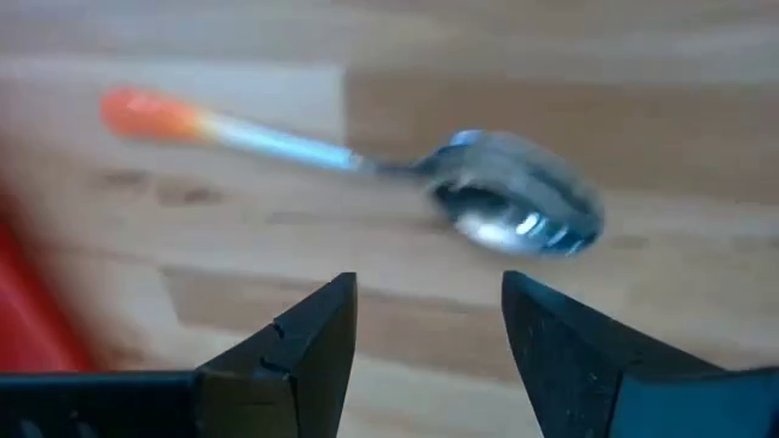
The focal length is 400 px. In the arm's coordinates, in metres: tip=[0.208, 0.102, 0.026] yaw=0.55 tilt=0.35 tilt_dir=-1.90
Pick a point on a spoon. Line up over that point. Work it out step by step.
Spoon: at (488, 200)
Where the gripper would land: (455, 217)
Error right in the picture: about 0.011 m
Error up in the picture: about 0.016 m
Picture right, in the arm's axes = (cos(yaw), sin(yaw)) = (cos(0.55), sin(0.55)) = (0.853, 0.523)
Picture up, in the arm's axes = (-sin(yaw), cos(yaw)) = (-0.523, 0.853)
Move = error right * picture right + error up * picture up = 0.011 * (0.853, 0.523) + 0.016 * (-0.523, 0.853) = (0.001, 0.019) m
Target = tip + move = (0.208, 0.102) + (0.001, 0.019) = (0.209, 0.121) m
Distance to move = sqrt(0.001^2 + 0.019^2) = 0.019 m
Lined up to begin with (within 0.02 m)? 0.019 < 0.02, so yes
